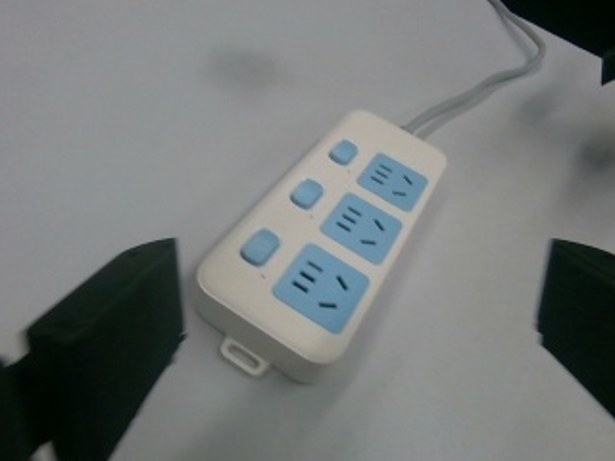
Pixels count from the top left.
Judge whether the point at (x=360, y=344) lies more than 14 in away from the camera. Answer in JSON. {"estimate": false}
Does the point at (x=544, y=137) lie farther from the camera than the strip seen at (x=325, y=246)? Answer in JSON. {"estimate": true}
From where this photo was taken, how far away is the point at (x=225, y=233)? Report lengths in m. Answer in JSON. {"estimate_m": 0.229}
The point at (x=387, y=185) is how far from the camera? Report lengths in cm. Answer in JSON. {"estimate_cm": 23.3}
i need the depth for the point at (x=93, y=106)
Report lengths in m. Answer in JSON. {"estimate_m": 0.267}
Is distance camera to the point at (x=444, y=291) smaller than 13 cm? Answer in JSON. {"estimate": false}
